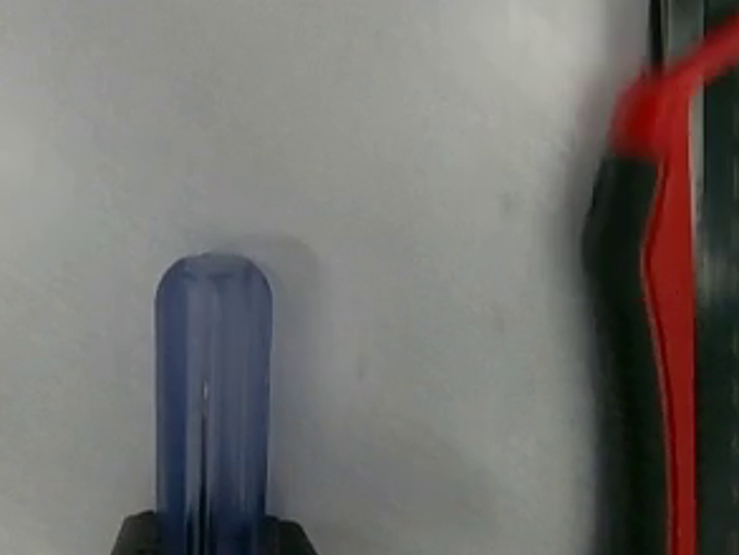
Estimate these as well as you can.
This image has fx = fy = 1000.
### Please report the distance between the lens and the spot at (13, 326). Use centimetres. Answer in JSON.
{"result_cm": 13.9}

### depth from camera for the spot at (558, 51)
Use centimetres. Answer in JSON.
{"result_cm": 13.2}

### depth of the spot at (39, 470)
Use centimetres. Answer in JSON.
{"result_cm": 14.4}

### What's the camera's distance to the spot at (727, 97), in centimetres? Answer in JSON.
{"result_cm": 11.9}

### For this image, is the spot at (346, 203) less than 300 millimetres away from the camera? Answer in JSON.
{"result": true}

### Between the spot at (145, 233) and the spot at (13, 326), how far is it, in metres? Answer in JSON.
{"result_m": 0.024}

